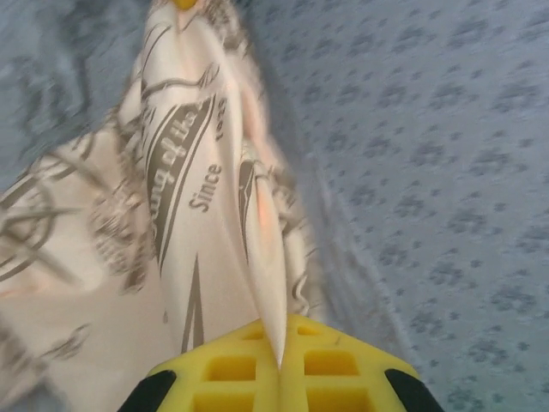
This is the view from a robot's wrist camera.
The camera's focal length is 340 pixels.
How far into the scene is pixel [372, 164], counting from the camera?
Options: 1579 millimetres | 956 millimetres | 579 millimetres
579 millimetres
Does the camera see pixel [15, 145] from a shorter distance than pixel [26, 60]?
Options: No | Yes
Yes
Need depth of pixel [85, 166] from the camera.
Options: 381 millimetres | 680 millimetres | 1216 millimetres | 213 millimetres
213 millimetres
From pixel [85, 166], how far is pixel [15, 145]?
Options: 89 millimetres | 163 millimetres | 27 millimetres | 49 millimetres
163 millimetres
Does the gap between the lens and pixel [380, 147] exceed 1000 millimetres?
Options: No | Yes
No
